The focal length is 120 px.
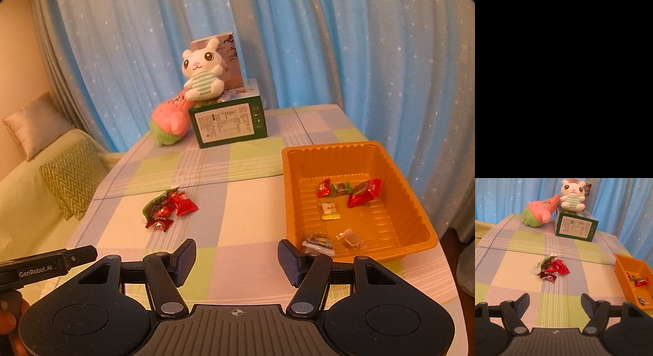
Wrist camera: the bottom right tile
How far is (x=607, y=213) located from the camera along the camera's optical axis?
86.4cm

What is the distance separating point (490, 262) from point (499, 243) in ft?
0.415

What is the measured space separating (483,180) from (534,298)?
1261 mm

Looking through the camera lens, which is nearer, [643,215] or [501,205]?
[643,215]

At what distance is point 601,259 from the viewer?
543 mm

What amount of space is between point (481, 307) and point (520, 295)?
0.790ft

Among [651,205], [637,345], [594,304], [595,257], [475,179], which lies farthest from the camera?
[475,179]

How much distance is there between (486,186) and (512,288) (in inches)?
45.81

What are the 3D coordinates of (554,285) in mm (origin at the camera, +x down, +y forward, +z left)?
(56, 361, 29)

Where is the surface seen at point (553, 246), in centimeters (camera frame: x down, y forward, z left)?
(-8.7, 51.5, 4.5)

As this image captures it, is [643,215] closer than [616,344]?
No

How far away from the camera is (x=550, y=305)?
307mm

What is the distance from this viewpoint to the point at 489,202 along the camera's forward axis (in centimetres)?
92.4

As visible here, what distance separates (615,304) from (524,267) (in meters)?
0.328

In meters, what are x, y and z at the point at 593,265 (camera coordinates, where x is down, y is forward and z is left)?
(-0.008, 0.495, -0.125)

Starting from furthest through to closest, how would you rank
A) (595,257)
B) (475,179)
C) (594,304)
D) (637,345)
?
(475,179) > (595,257) > (594,304) > (637,345)

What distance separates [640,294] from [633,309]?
0.444 metres

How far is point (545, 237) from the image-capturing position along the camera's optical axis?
562mm

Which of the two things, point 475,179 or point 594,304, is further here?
point 475,179

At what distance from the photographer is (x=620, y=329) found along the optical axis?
2.28 inches

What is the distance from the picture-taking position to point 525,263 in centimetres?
39.9

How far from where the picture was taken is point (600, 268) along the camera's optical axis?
486 mm

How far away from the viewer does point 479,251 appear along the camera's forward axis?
1.240ft
